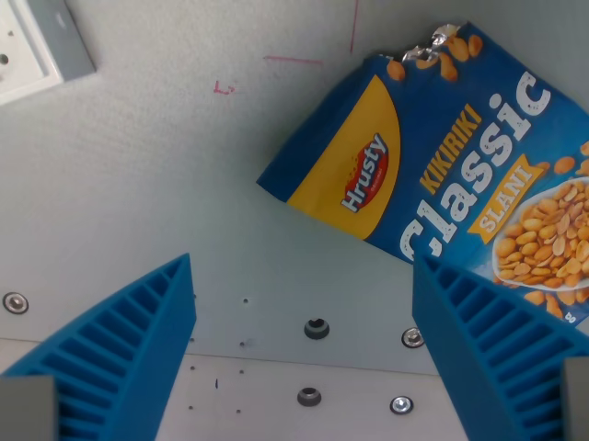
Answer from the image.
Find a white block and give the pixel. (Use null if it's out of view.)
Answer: (x=37, y=47)
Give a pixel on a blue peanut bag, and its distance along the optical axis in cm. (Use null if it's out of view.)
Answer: (x=461, y=156), 31.1 centimetres
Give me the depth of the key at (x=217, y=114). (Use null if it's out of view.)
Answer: null
